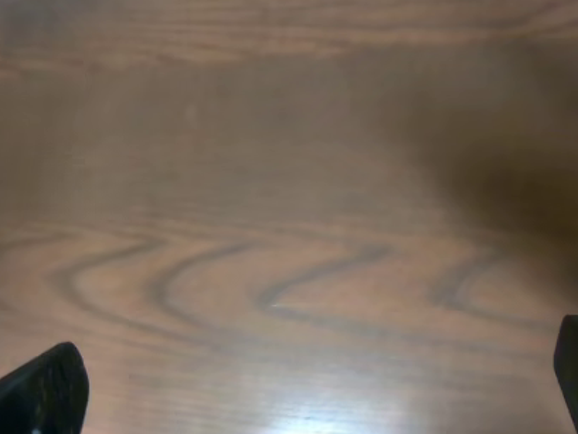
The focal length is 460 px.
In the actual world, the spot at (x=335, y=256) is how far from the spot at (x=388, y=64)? ~17.6 centimeters.
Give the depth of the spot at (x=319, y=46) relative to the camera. ~42.1 centimeters.
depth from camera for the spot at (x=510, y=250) ~33.5 centimeters.
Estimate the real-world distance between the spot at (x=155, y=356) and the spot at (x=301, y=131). ~22.7 centimeters.
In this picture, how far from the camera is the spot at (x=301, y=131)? ~40.5 centimeters.
